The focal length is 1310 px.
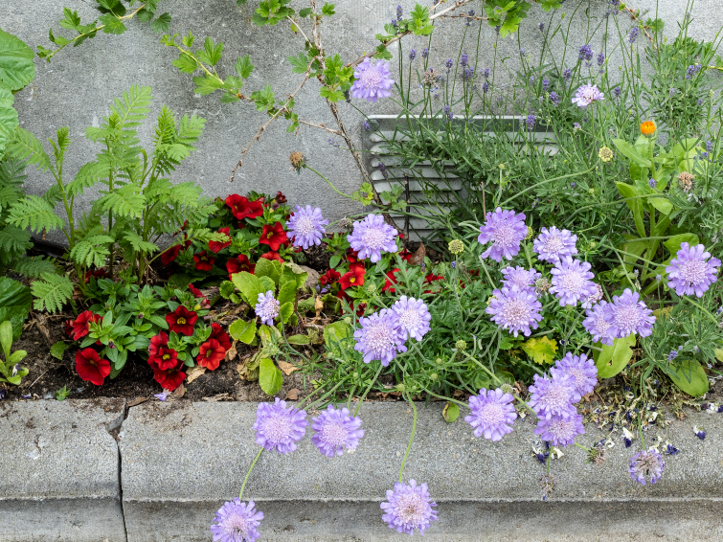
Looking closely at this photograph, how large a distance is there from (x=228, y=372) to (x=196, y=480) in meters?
0.26

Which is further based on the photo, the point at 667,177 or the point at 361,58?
the point at 361,58

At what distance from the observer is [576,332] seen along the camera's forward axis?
7.85ft

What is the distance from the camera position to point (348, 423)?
7.52 ft

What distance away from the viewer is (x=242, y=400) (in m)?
2.49

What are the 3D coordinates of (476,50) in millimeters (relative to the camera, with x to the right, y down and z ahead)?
(245, -471, 2765)

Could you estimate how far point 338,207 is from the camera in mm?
2965

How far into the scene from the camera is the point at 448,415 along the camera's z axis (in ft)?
7.83

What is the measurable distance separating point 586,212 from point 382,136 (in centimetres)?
49

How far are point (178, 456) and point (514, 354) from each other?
634mm

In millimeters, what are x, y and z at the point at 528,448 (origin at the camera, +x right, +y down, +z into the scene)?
(295, 310, 2354)

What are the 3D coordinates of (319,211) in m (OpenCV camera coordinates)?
(-0.08, -0.12, 2.62)

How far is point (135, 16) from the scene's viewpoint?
2.71 meters

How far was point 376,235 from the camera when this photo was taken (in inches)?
95.2

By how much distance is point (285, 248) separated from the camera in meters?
2.67

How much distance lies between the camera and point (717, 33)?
2704 mm

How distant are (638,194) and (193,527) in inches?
39.5

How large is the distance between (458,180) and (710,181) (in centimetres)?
55

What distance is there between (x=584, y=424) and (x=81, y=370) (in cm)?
93
